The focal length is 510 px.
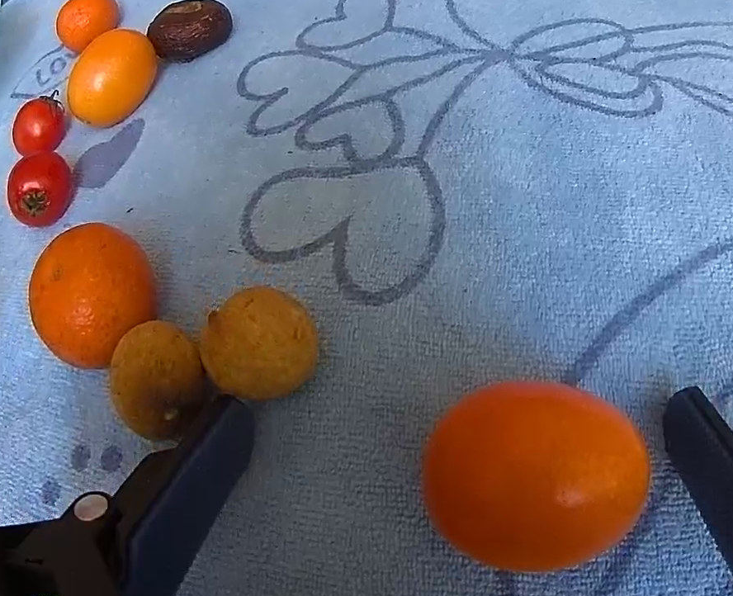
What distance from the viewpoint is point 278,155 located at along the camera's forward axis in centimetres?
16.1

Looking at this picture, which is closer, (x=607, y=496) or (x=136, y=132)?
(x=607, y=496)

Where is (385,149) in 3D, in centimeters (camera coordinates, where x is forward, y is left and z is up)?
(15.4, -0.5, 4.6)

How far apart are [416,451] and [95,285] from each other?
0.283ft

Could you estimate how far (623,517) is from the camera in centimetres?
7.5

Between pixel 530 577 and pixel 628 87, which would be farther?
pixel 628 87

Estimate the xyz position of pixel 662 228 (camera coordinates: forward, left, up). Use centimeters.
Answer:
(12.3, -8.2, 1.9)

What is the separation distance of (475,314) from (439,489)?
0.050 metres

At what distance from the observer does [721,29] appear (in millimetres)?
163

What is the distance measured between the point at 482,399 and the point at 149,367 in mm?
72

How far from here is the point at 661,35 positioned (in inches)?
6.50

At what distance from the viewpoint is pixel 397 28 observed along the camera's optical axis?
0.187 m

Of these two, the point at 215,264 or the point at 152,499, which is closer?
the point at 152,499

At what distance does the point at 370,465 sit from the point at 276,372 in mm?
29

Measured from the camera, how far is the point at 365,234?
0.457 ft

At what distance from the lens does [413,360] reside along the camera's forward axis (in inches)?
4.68

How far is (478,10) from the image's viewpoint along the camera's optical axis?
0.186m
